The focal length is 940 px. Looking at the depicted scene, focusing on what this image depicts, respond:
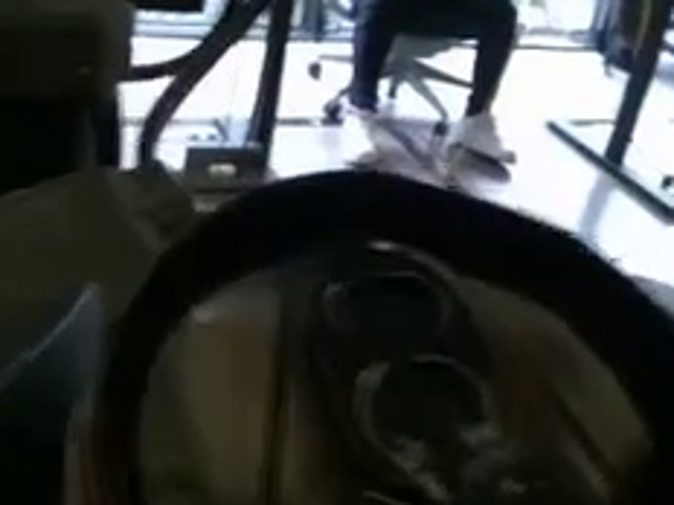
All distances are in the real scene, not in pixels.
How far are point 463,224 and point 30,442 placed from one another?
0.045 meters

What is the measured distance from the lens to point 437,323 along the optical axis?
0.091 metres

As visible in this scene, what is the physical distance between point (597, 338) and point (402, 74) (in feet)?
11.107

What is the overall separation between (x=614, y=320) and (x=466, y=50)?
140.53 inches

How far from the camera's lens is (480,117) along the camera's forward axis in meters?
3.505

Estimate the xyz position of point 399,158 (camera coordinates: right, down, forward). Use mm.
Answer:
(210, -323, 3201)

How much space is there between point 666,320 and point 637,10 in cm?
385.8

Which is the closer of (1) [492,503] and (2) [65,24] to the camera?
(1) [492,503]

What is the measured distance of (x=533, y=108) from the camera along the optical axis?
3847 mm

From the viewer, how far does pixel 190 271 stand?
0.302 feet

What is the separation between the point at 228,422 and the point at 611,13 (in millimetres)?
4229

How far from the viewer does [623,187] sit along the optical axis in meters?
3.402

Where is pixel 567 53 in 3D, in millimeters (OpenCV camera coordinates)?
(1017, -881, 4152)

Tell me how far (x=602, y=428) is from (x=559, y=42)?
426.1cm

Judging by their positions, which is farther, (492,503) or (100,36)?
(100,36)

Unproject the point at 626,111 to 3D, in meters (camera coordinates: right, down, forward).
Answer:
(1.068, -0.526, 3.519)

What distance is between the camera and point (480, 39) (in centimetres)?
317.5

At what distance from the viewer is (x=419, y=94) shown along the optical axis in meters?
3.525

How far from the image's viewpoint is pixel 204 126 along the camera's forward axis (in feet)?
9.797

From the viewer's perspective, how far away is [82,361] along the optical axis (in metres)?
0.094
